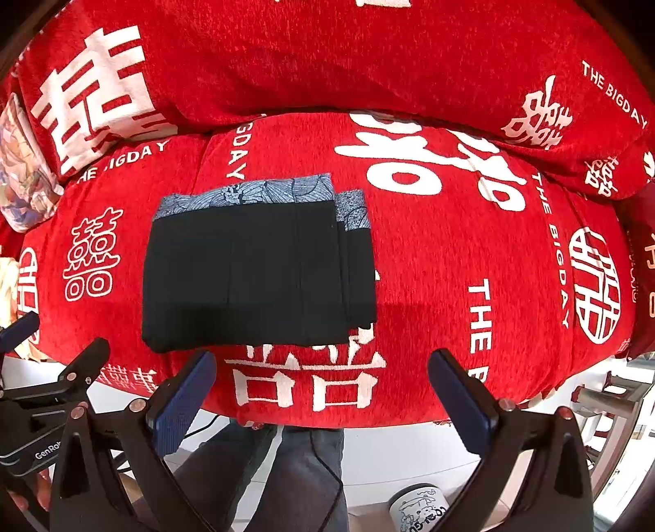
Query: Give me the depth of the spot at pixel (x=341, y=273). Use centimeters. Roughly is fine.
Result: About 26 centimeters.
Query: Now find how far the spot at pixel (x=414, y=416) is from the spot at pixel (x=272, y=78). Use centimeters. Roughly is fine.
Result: The distance is about 53 centimeters.
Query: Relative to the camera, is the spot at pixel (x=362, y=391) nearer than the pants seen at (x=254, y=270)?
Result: No
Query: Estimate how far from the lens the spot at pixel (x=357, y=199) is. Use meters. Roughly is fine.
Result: Maybe 0.29 meters.
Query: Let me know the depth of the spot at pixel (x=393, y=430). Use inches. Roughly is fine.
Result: About 30 inches.
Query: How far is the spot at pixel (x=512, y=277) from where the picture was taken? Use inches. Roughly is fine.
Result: About 12 inches from the camera.
